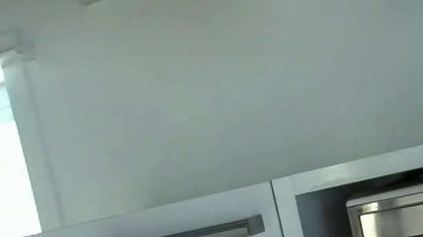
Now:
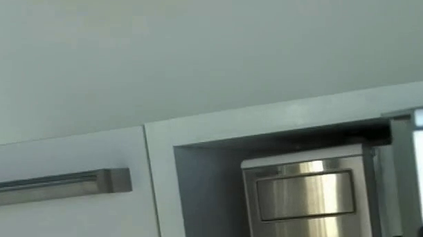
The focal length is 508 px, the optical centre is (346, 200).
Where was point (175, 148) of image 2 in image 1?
[296, 197]
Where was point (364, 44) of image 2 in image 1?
[411, 80]
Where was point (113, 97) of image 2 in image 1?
[199, 146]
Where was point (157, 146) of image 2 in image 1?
[282, 196]
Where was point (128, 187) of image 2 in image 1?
[262, 229]
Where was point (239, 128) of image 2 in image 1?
[344, 177]
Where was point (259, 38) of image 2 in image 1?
[319, 83]
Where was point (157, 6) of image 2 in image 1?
[230, 65]
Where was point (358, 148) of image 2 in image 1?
out of view
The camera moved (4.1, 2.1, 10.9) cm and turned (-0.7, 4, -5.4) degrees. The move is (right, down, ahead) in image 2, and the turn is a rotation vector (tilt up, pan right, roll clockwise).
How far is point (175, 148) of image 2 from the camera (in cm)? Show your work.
In image 1: (296, 197)
Lens distortion: small
Corrected for the turn = (296, 197) rotated by (0.7, -4, 5.4) degrees = (261, 184)
Shift in x = 261 − 175 = 86 px
Pixels from centre = 261 − 346 = -85 px
Depth = (focal length × move right − pixels from centre × move ahead) ÷ shift = (508 × 4.1 − (-85) × 10.9) ÷ 86 = (2082.8 − (-926.5)) ÷ 86 = 3009.3 ÷ 86 = 35.0 cm
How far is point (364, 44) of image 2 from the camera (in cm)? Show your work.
In image 1: (411, 80)
Lens distortion: small
Corrected for the turn = (411, 80) rotated by (0.7, -4, 5.4) degrees = (387, 79)
Shift in y = 79 − 44 = 35 px
Pixels from centre = 79 − 200 = -121 px
Depth = (focal length × move down − pixels from centre × move ahead) ÷ shift = (508 × 2.1 − (-121) × 10.9) ÷ 35 = (1066.8 − (-1318.9)) ÷ 35 = 2385.7 ÷ 35 = 68.2 cm
